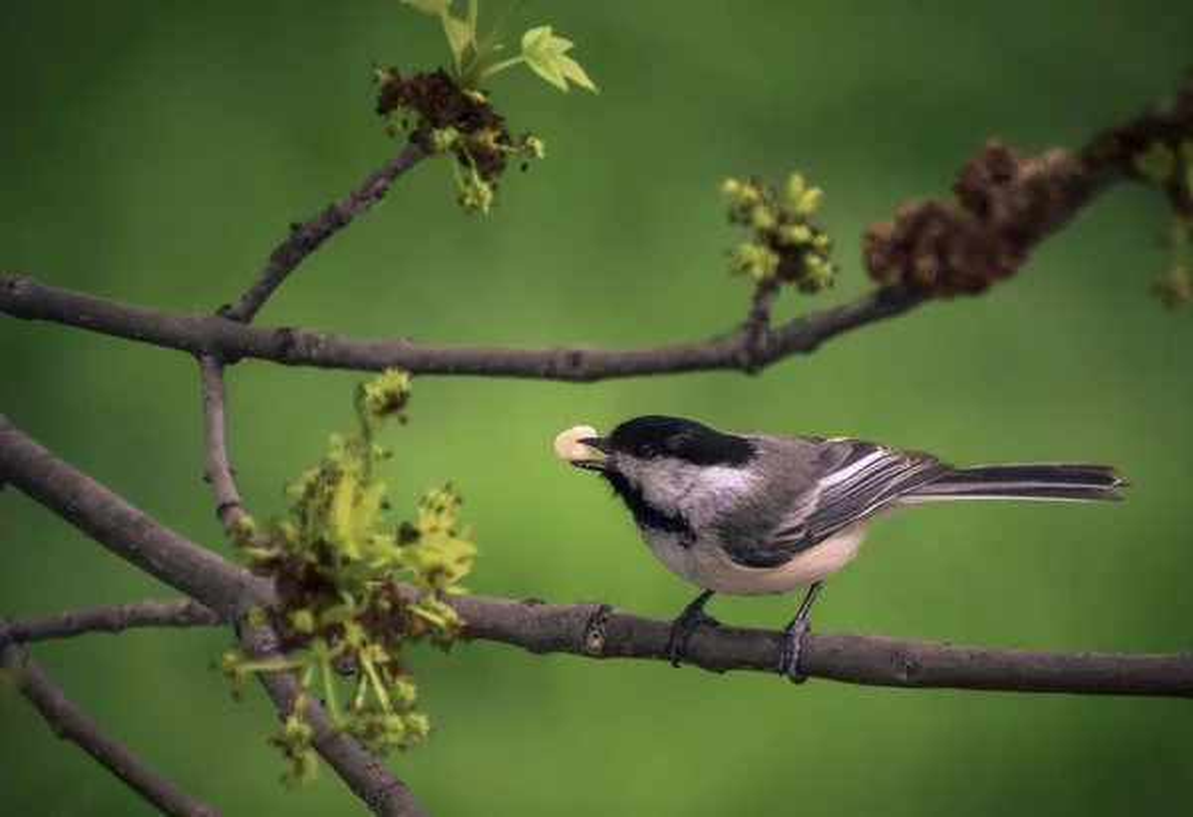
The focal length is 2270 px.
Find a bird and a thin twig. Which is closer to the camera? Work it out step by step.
Bird: at (784, 503), depth ≈ 61.1 cm
Thin twig: at (323, 231), depth ≈ 50.9 cm
Depths: 50.9 < 61.1
Closer: thin twig
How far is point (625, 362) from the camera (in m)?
0.465
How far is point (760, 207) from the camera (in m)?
0.426
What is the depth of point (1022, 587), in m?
0.723
